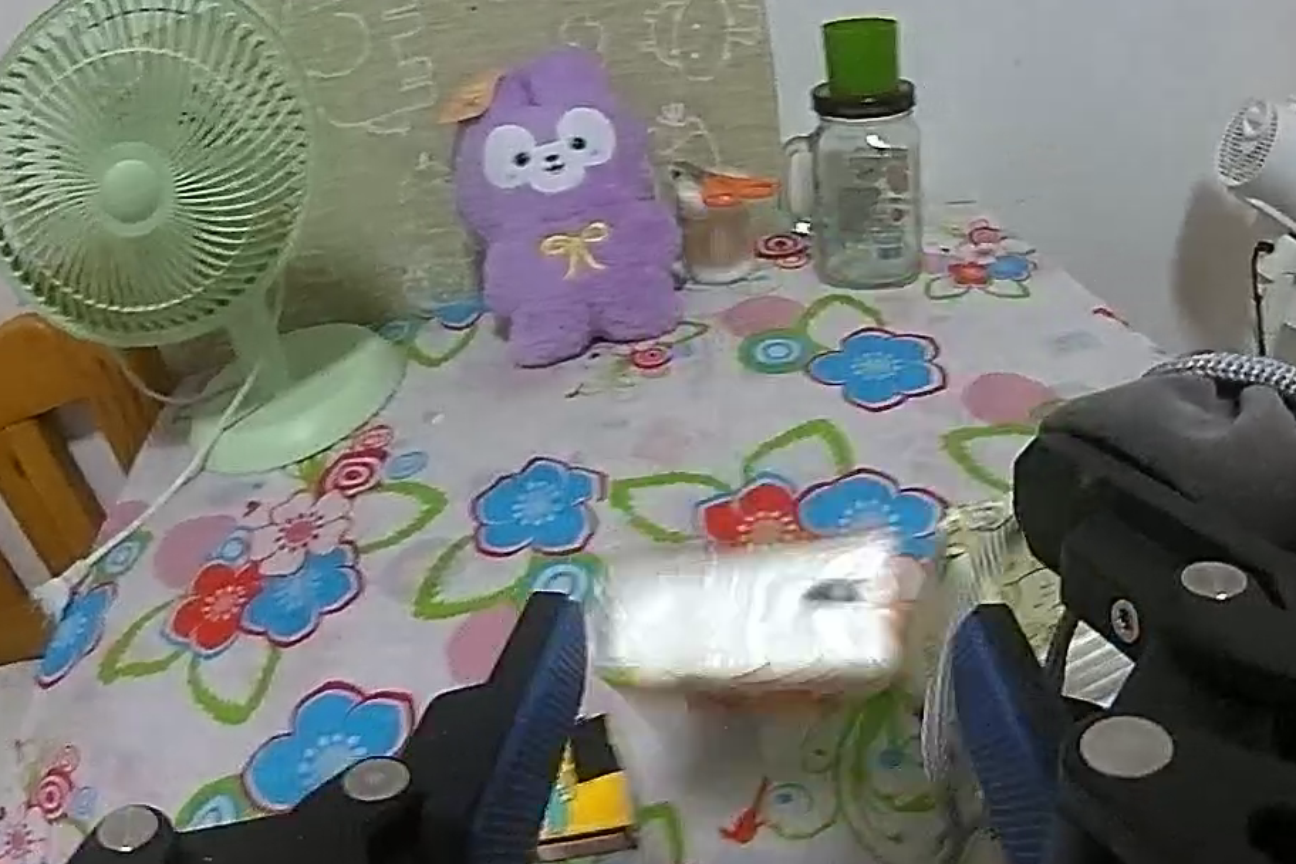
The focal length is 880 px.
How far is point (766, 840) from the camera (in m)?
0.28
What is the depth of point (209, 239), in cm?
40.3
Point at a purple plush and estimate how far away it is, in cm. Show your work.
Location: (552, 174)
Endpoints: (474, 231), (651, 179)
Span in pixels = sqrt((651 - 474)^2 + (231 - 179)^2) = 184 px
Physical span ≈ 12.7 cm
Distance = focal length * physical span / span in pixels = 880 * 12.7 / 184 = 60.7 cm
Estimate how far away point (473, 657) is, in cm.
36.6
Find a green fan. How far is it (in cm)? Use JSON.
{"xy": [141, 135], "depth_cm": 35.5}
